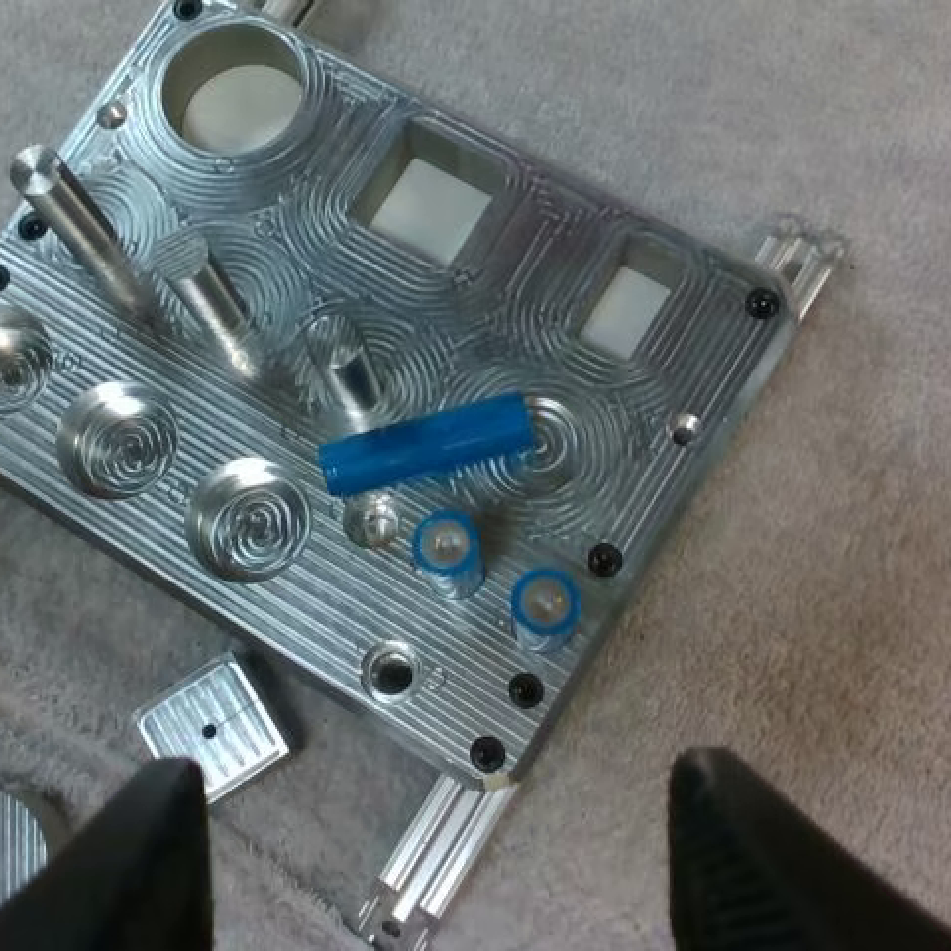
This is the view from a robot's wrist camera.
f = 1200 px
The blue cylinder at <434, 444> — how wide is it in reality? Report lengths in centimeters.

~1.7 cm

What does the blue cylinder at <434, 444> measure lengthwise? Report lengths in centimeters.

~6.3 cm

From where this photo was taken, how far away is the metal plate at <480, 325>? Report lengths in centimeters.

~38.7 cm

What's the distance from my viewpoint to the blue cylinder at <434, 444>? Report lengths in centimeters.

~36.1 cm

